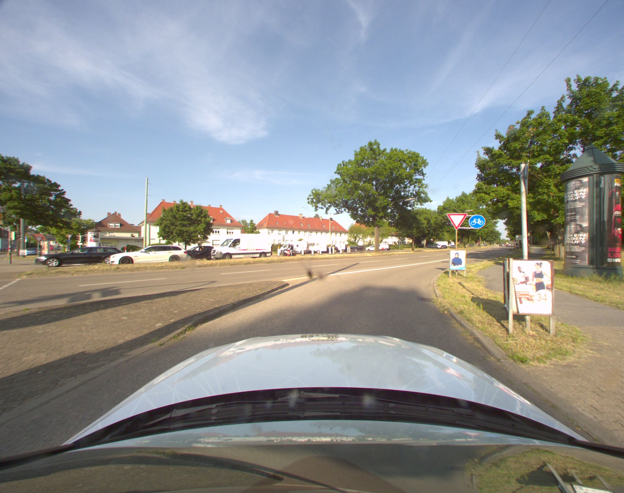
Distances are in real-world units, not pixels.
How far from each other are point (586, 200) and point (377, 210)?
21121mm

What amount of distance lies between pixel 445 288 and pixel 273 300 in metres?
6.02

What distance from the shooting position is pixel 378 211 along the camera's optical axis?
95.9 feet

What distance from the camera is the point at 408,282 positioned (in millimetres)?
10017

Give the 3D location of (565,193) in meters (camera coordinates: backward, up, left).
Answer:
(-9.76, 2.14, -10.41)

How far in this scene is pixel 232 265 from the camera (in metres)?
16.1

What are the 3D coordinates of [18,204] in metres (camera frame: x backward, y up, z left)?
(-31.44, 5.45, 40.15)

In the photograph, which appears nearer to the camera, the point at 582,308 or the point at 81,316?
the point at 81,316

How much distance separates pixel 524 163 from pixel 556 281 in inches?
315

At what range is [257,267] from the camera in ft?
51.2

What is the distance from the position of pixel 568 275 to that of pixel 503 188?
37.4ft

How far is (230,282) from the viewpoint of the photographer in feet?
31.4

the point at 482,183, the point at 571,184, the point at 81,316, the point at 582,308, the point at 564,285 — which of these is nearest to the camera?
the point at 81,316

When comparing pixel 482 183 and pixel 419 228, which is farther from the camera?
pixel 419 228

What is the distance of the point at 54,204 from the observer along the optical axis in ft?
118

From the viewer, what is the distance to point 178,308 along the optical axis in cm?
527

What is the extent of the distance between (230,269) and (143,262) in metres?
7.68

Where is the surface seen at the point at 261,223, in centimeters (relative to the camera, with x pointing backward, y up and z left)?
(-7005, 648, 1647)

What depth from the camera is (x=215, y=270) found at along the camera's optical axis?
543 inches

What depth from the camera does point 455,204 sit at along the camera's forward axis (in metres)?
58.9

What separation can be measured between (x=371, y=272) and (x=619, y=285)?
343 inches

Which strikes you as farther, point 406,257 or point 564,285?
point 406,257

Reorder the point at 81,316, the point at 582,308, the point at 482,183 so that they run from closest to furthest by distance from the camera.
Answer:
the point at 81,316, the point at 582,308, the point at 482,183
